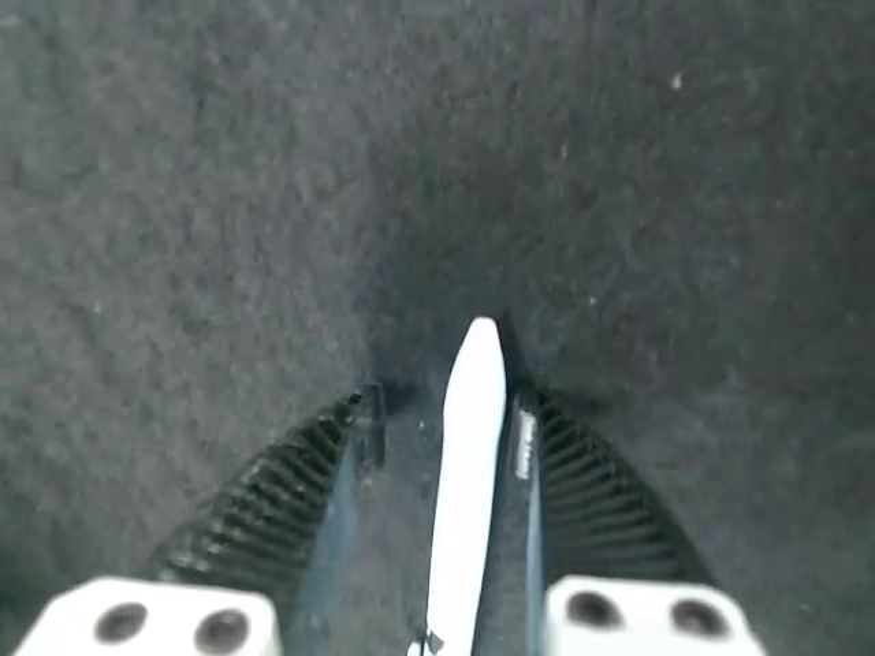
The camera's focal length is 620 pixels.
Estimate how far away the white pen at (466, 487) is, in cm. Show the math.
Physical size ≈ 1.1 cm
Edge pixels: (439, 485), (492, 489)
Size in pixels = sqrt((492 - 439)^2 + (489 - 485)^2) = 53 px
Depth = focal length * physical size / size in pixels = 620 * 1.1 / 53 = 12.9 cm
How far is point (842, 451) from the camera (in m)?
0.120
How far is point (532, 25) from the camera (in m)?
0.090
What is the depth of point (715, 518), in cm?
13.0
